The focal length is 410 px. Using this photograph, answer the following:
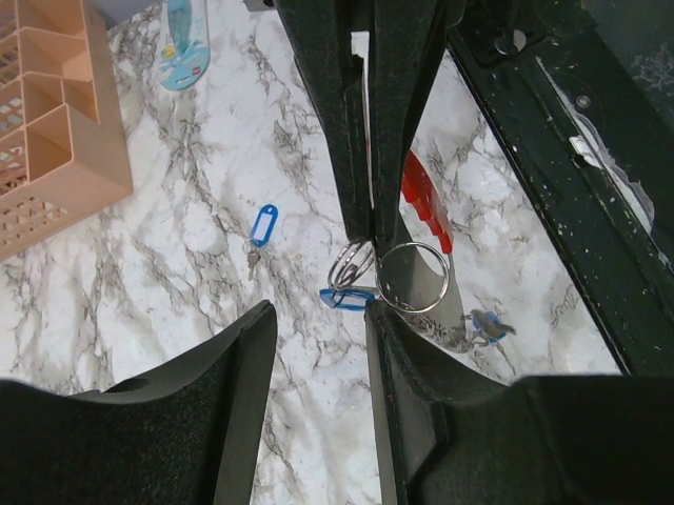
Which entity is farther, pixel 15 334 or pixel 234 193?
pixel 15 334

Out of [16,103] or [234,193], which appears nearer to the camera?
[234,193]

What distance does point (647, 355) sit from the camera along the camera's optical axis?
1.060 feet

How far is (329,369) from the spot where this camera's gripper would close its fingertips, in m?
0.258

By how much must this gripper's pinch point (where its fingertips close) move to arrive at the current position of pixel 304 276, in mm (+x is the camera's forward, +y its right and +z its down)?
(275, -30, 0)

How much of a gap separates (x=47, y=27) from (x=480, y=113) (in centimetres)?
61.4

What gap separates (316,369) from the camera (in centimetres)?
39.5

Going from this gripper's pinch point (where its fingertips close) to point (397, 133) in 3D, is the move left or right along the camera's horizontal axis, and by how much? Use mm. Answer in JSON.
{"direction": "right", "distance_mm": 22}

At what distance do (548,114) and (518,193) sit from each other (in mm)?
86

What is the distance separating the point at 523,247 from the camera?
0.370 m

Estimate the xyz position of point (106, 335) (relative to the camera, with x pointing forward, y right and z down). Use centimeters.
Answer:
(47.6, -27.2, 9.0)

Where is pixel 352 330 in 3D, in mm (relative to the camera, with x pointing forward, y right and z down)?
(395, 11, 70)

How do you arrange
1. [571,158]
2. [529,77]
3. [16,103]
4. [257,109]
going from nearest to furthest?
[571,158] → [529,77] → [257,109] → [16,103]

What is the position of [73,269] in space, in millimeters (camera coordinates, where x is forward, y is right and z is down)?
(517, -339, 15)

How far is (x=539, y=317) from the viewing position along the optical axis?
352 millimetres

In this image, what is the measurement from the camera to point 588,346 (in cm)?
33.6

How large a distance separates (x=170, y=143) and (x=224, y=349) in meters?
0.500

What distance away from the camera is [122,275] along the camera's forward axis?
492 millimetres

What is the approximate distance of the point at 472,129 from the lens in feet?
1.355

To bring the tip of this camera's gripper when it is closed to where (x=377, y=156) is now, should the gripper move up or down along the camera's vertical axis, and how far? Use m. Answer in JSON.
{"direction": "up", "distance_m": 0.046}

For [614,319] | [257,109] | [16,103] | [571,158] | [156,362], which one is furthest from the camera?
[16,103]

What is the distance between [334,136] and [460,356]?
0.296 metres

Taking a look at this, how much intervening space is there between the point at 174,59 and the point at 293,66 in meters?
0.186

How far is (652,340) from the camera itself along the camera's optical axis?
325mm

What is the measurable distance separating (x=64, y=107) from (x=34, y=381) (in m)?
0.325

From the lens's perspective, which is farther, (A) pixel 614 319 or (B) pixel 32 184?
(B) pixel 32 184

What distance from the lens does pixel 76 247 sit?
52.6 centimetres
